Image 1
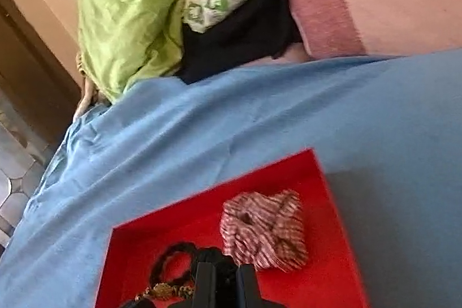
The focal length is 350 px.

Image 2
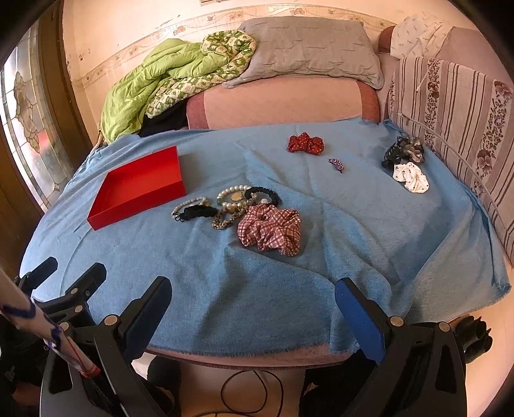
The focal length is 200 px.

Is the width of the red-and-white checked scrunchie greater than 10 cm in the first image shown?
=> no
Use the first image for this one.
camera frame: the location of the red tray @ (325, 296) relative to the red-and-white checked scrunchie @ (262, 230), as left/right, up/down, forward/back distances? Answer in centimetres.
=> right: 4.4 cm, down: 4.6 cm, back: 3.6 cm
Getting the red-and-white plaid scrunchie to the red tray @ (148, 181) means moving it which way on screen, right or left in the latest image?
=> left
